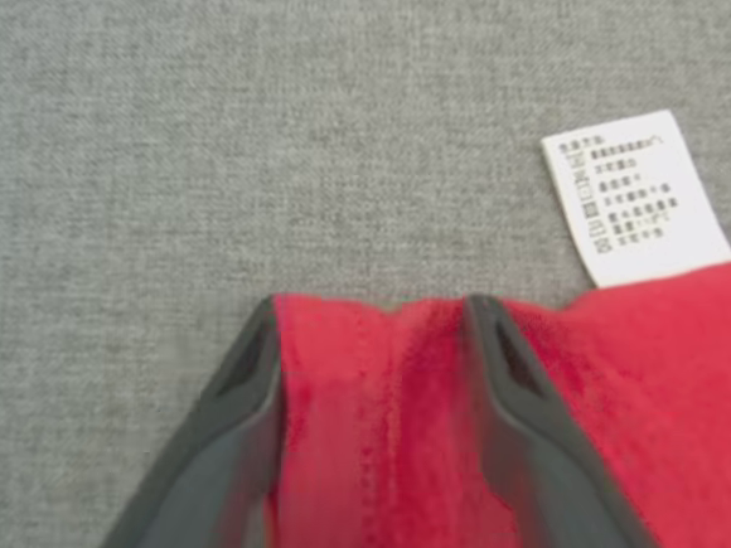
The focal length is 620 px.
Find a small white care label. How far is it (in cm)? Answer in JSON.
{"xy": [638, 195], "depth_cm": 10.7}
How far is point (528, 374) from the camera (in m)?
0.086
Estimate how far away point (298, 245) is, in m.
0.103
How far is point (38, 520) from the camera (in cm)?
9.2
